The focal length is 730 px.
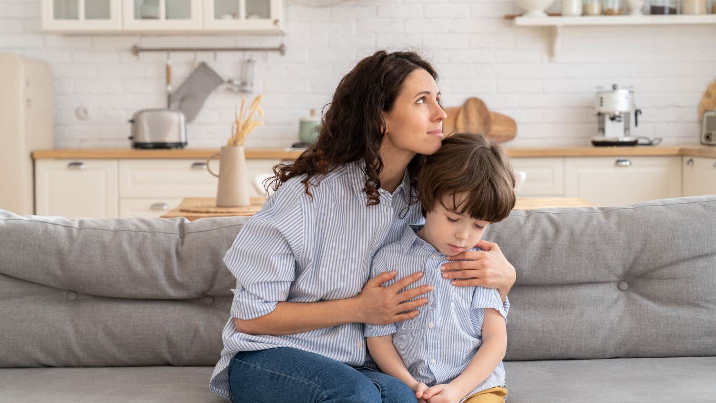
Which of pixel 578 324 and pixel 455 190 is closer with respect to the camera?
pixel 455 190

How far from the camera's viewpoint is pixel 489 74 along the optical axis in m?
4.81

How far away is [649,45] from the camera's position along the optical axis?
4.79 m

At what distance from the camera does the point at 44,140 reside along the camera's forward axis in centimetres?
457

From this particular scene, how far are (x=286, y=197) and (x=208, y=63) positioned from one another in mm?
3540

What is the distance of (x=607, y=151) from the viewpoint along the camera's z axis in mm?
4223

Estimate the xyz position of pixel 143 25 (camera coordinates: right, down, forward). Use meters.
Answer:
(-1.32, -1.08, 4.52)

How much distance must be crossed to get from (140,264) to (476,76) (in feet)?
11.3

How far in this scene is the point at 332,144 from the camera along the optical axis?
162 cm

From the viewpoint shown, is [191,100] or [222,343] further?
[191,100]

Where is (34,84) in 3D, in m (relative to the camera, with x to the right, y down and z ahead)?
(-1.96, -0.71, 4.44)

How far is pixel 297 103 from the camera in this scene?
15.9 ft

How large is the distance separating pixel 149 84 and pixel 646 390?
400 cm

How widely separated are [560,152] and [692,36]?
54.1 inches

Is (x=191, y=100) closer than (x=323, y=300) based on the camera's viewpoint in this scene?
No

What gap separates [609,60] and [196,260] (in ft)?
12.4

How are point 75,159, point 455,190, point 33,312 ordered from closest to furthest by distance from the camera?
point 455,190, point 33,312, point 75,159

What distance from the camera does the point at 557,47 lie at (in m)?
4.77

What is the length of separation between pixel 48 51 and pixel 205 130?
3.74 ft

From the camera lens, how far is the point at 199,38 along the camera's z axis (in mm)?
4840

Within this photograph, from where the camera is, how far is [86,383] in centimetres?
167

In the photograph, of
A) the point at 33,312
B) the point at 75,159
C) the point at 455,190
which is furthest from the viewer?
the point at 75,159

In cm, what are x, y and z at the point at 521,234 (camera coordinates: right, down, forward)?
(40, 8, 181)
